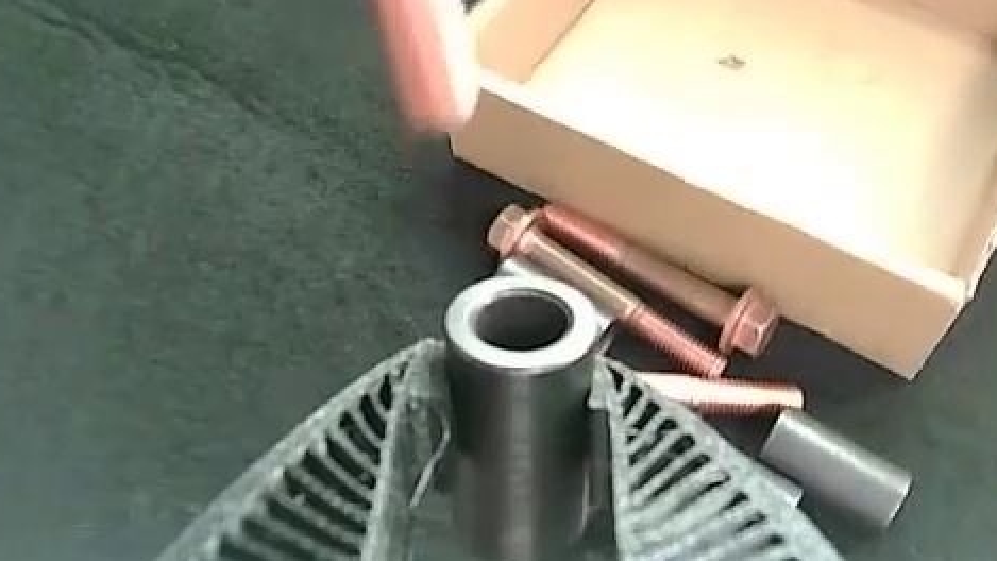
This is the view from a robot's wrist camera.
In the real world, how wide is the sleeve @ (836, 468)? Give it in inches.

0.6 inches

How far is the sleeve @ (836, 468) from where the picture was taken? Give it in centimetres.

22.6 centimetres

